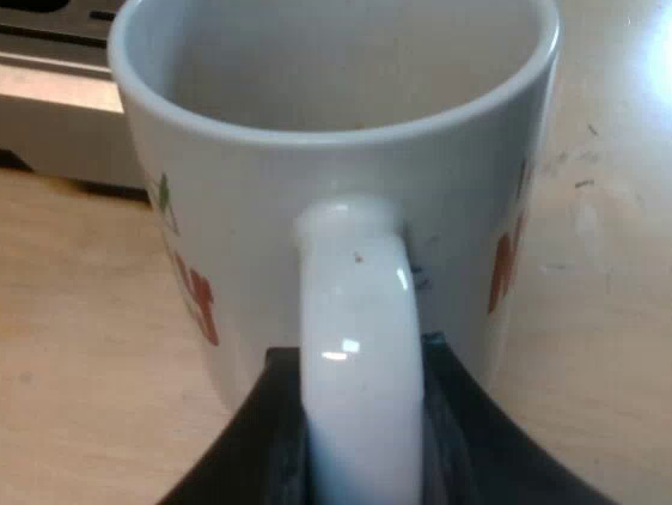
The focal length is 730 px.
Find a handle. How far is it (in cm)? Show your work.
Pixel: (354, 338)
Edges: (302, 353), (420, 350)
Span in pixels = √((420 − 302)² + (353 − 350)²) = 118 px
Actual span ≈ 1.6 cm
Distance = focal length × actual span ÷ span in pixels = 730 × 1.6 ÷ 118 = 9.9 cm
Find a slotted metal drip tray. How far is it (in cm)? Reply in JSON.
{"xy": [25, 2], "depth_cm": 30.3}
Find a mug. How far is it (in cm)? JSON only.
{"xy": [336, 110], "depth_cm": 18.9}
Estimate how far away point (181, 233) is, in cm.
13.8
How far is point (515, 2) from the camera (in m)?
0.151
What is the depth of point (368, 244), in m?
0.108
